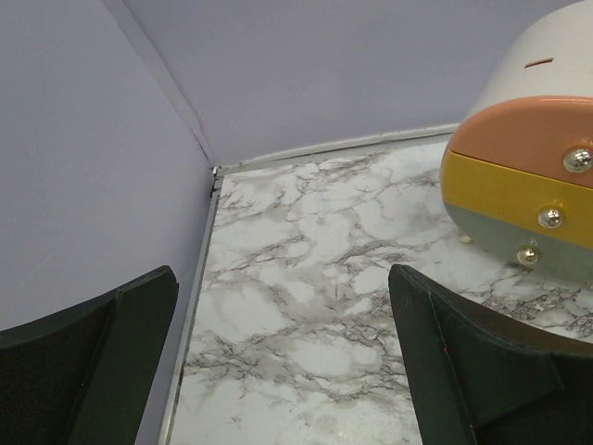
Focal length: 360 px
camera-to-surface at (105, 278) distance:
433mm
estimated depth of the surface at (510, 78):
336mm
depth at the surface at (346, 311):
489mm
